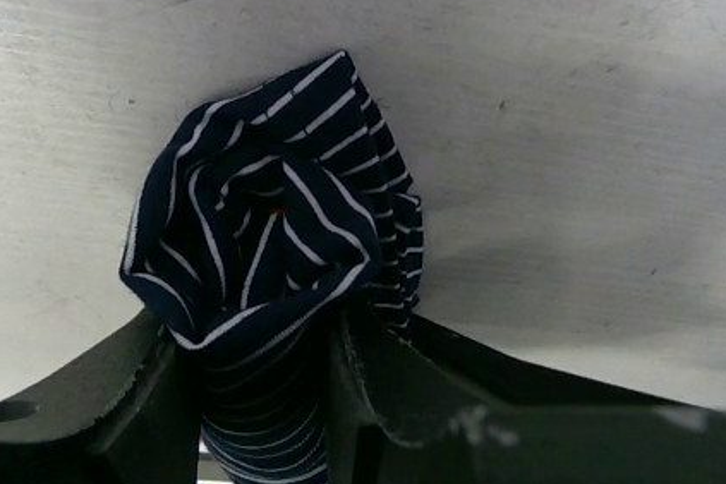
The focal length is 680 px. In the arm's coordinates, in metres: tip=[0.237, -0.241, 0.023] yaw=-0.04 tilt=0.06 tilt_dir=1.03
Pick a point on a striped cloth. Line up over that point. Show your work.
Striped cloth: pixel (275, 210)
Going straight down, the gripper lands at: (270, 277)
Error right in the picture ≈ 0.001 m
Error up in the picture ≈ 0.024 m
Picture right, in the arm's axes = (cos(yaw), sin(yaw)) = (cos(-0.04), sin(-0.04)) = (0.999, -0.040)
Picture up, in the arm's axes = (-sin(yaw), cos(yaw)) = (0.040, 0.999)
Move = error right × picture right + error up × picture up = 0.001 × (0.999, -0.040) + 0.024 × (0.040, 0.999) = (0.002, 0.024) m
New position = tip + move = (0.237, -0.241) + (0.002, 0.024) = (0.239, -0.217) m
Distance to move = √(0.002² + 0.024²) = 0.024 m
Lined up before moving (within 0.02 m)? 0.024 ≥ 0.02, so no
